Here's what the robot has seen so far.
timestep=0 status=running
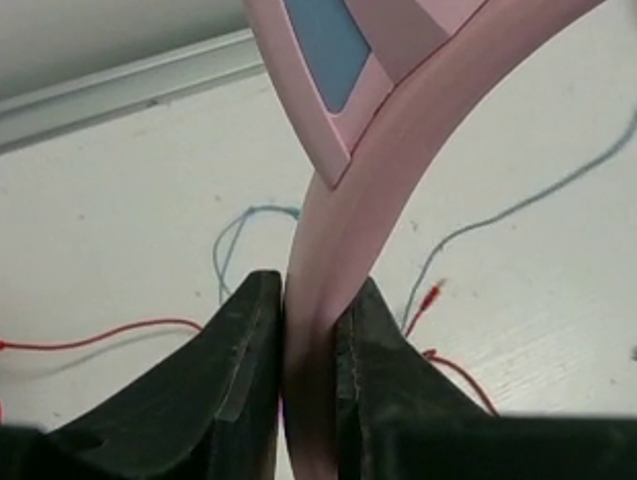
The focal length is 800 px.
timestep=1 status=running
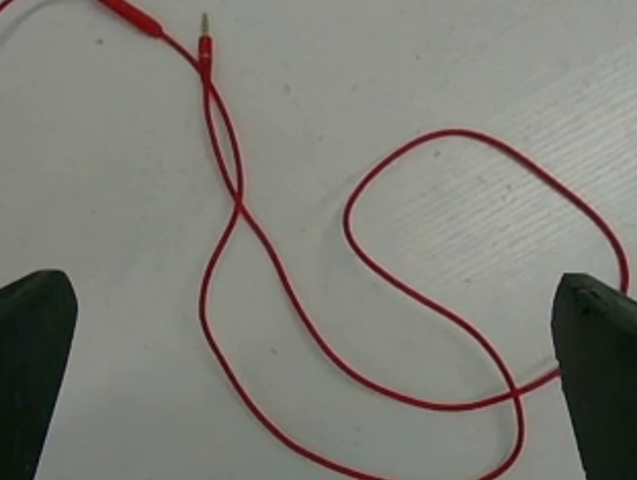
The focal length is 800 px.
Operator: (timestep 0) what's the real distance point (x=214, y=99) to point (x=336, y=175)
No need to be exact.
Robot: About 0.59 meters, straight-line.
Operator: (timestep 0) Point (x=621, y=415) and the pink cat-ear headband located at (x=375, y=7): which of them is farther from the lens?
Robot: I'd go with point (x=621, y=415).
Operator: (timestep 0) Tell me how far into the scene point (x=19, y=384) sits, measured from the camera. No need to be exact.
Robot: It's about 0.57 meters away.
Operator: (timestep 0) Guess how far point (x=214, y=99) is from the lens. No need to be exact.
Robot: Estimated at 0.68 meters.
